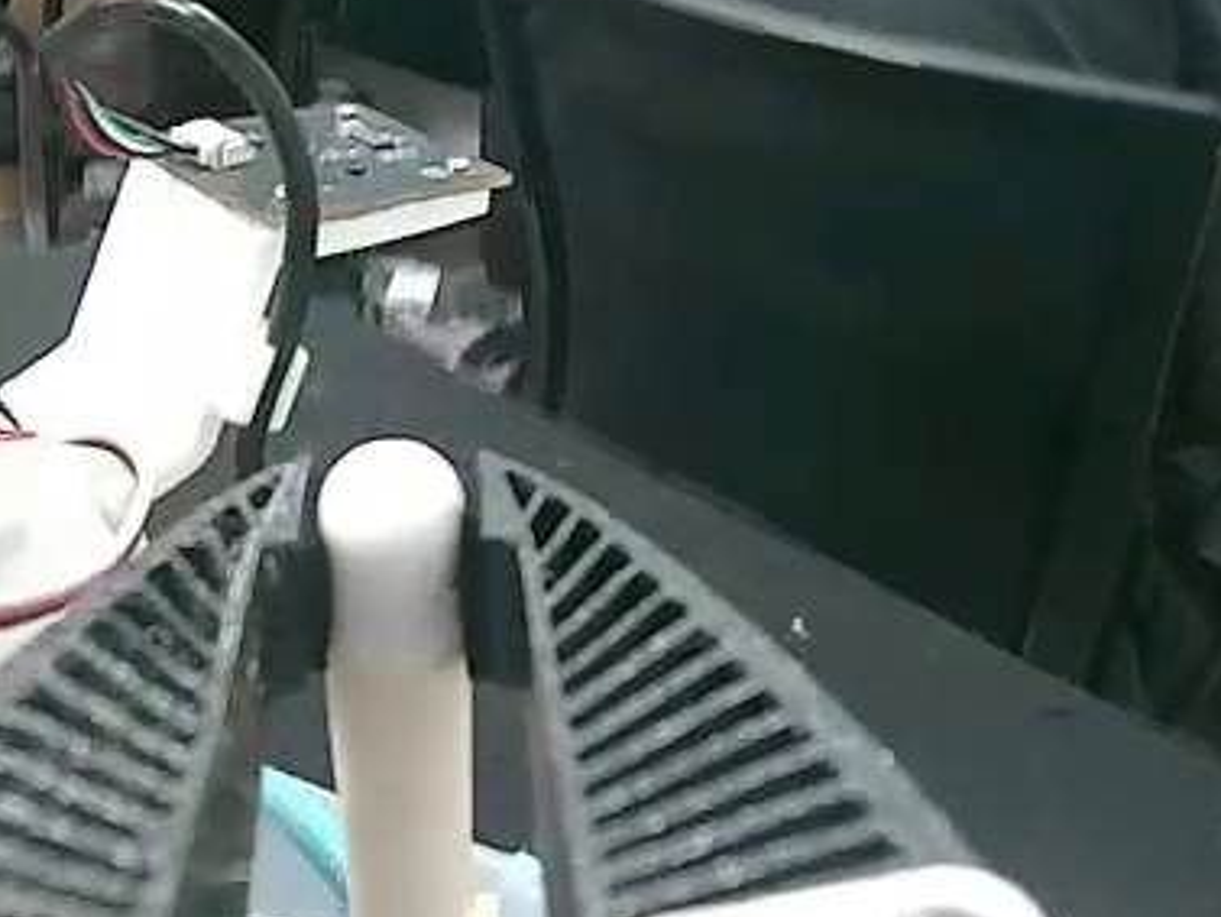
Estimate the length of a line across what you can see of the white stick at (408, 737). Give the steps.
Real size: about 1.2 cm
Endpoints: (332, 740), (471, 735)
Size in the image = sqrt((471 - 332)^2 + (740 - 735)^2) = 139 px
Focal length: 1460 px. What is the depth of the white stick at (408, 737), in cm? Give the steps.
Distance from the camera = focal length * real size / size in the image = 1460 * 1.2 / 139 = 12.6 cm
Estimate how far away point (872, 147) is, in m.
0.662
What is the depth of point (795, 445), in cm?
74.9
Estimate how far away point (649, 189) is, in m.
0.750
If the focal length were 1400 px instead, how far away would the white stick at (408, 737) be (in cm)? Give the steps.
Distance from the camera = focal length * real size / size in the image = 1400 * 1.2 / 139 = 12.1 cm
